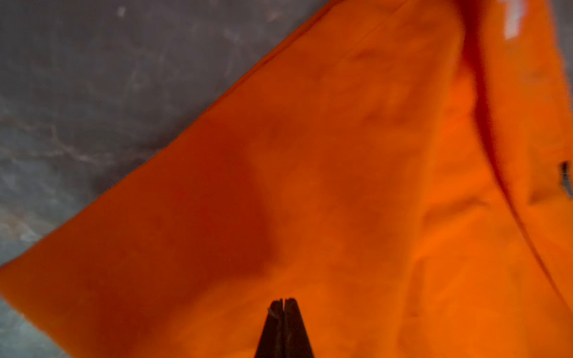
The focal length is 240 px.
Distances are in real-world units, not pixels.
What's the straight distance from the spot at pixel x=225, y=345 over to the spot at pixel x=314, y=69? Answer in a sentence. It comes to 12.8cm.
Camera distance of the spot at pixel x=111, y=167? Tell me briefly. 9.5cm.
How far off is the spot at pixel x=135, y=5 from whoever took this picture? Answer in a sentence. It's roughly 9.1cm from the lens.
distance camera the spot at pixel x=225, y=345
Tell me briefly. Depth: 10.8cm.
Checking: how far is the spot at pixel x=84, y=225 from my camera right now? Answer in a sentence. The spot at pixel x=84, y=225 sits about 9.3cm away.
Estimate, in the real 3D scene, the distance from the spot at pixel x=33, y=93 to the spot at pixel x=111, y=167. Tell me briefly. 3.4cm
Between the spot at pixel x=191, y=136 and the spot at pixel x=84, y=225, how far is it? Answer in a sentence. It comes to 5.3cm.
